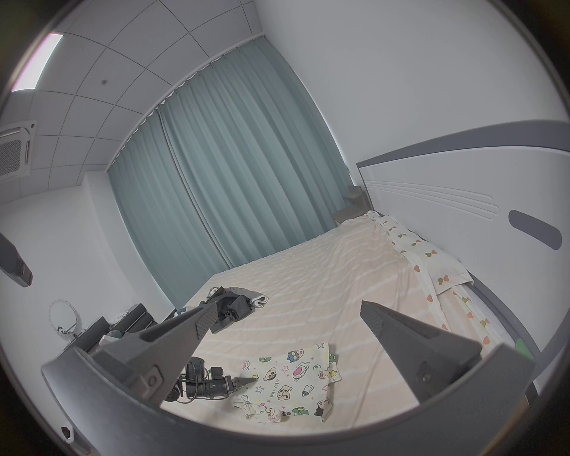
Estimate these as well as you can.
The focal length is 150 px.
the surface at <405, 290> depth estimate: 382 millimetres.
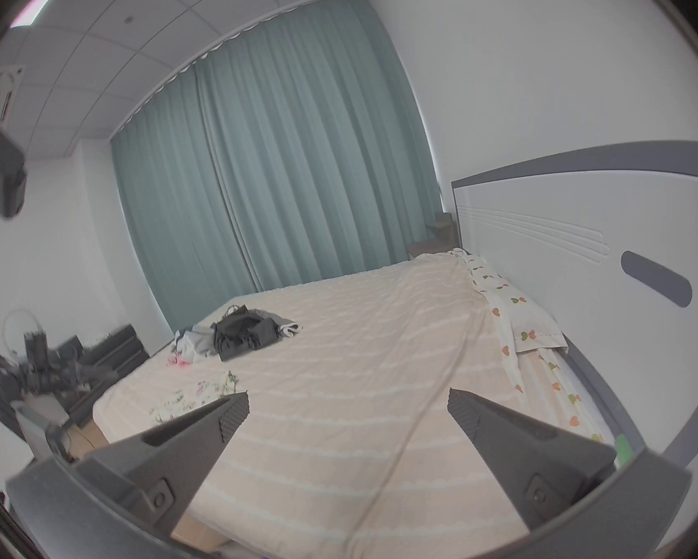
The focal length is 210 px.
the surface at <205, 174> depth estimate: 1610 millimetres.
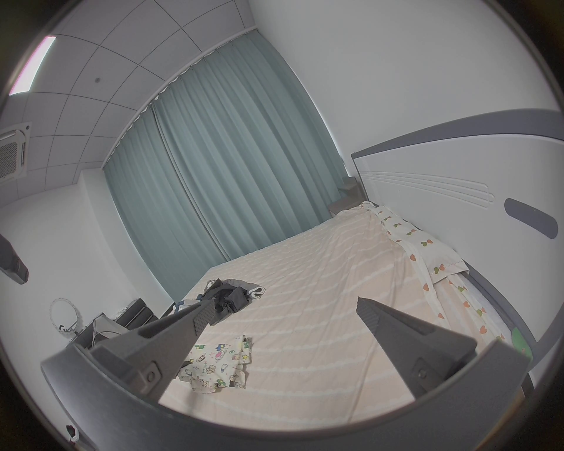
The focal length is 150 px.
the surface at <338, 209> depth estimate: 1466 millimetres.
